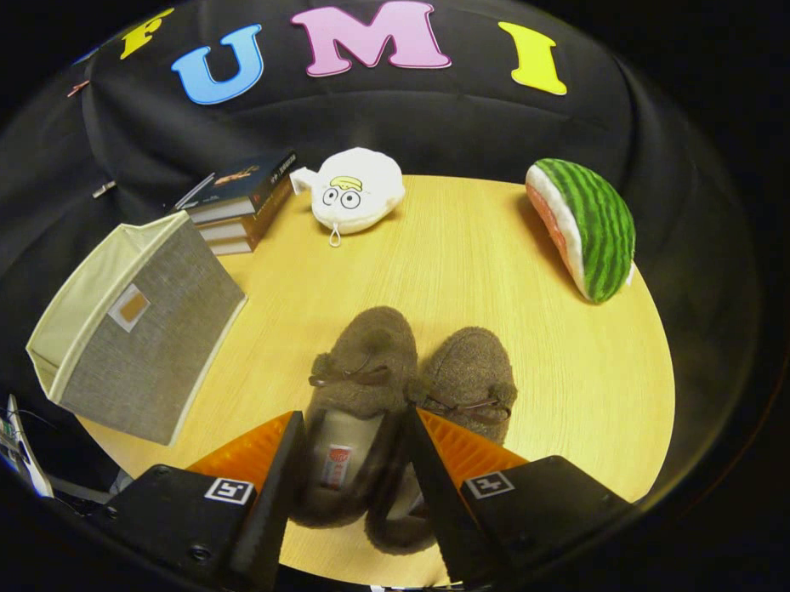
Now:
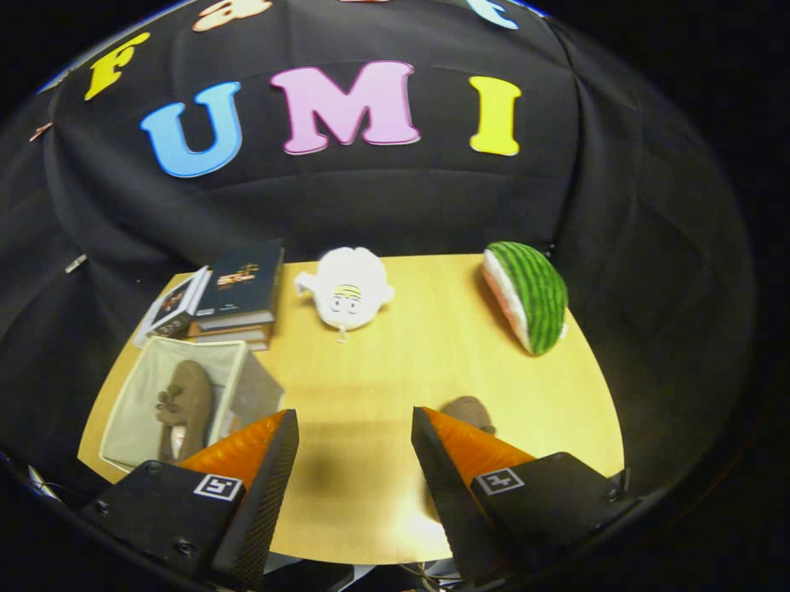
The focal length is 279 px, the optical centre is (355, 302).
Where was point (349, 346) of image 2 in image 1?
[341, 252]
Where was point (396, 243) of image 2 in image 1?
[426, 165]
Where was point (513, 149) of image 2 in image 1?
[561, 89]
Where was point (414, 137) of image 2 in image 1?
[445, 63]
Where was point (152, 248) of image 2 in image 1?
[177, 172]
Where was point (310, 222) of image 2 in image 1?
[335, 142]
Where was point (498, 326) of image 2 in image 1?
[544, 256]
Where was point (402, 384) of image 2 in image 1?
[399, 302]
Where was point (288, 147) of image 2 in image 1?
[310, 70]
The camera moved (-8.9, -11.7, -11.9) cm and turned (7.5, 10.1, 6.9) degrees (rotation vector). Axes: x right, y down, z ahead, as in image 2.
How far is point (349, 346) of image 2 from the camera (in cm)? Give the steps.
Same point in image 1: (341, 252)
Lens distortion: small
With the camera's turn undone = (341, 252) rotated by (-7.5, -10.1, -6.9) degrees = (288, 293)
Disparity in x = 288 - 349 = -61 px
Pixels from centre = 288 - 355 = -67 px
Depth = (focal length × move right - pixels from centre × move ahead) / disparity = (279 × (-8.9) - (-67) × (-11.9)) / (-61) = (-2483.1 - 797.3) / (-61) = -3280.4 / (-61) = 53.8 cm
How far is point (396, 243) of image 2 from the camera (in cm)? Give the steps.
Same point in image 1: (426, 165)
Lens distortion: too large to triangulate
Estimated depth ≈ 83.6 cm
